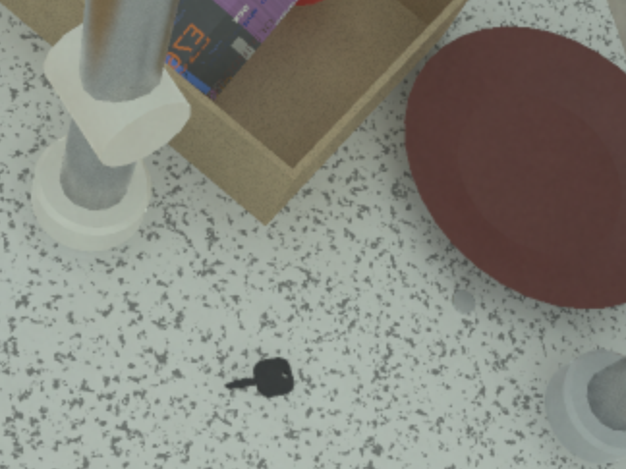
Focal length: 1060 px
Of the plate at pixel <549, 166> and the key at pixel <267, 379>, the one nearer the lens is the key.
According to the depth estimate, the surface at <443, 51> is 882 millimeters from the camera.
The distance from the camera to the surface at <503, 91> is 910 millimeters.
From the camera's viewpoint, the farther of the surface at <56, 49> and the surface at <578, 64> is the surface at <578, 64>.
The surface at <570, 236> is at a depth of 867 millimeters.
